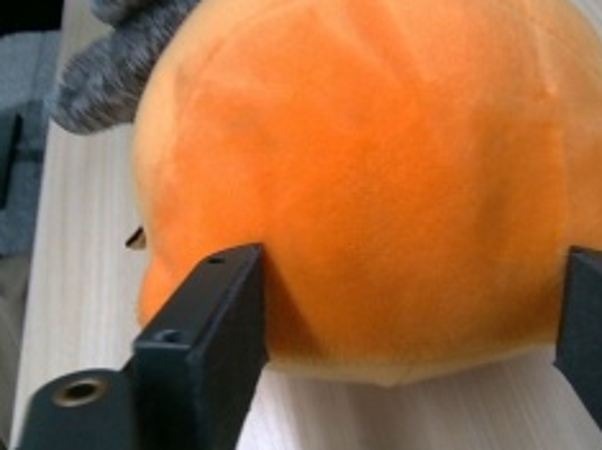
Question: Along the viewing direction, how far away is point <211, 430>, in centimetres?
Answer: About 7.0 cm.

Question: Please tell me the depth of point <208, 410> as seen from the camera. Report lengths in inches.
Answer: About 2.7 in.

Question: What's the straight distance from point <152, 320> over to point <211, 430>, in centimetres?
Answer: About 1.6 cm.

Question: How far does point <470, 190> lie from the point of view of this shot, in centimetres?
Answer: About 8.9 cm.

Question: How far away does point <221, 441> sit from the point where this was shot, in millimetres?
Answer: About 74 mm.

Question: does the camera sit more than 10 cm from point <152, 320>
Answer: No.

